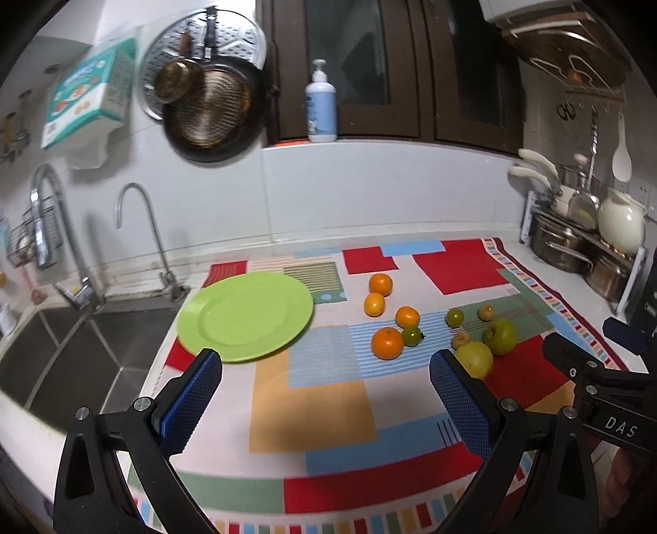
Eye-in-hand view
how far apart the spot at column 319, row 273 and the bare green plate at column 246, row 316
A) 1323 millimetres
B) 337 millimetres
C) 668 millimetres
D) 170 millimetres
D
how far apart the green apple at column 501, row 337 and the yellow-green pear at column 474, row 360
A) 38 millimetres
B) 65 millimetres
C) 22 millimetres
B
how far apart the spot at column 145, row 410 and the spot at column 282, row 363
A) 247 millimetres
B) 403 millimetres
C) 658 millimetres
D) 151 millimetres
A
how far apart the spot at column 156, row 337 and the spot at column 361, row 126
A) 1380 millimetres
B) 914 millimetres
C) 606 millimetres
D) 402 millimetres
C
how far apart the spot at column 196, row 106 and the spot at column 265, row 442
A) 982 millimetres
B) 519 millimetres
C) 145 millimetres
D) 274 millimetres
B
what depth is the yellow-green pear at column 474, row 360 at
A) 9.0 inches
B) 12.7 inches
A
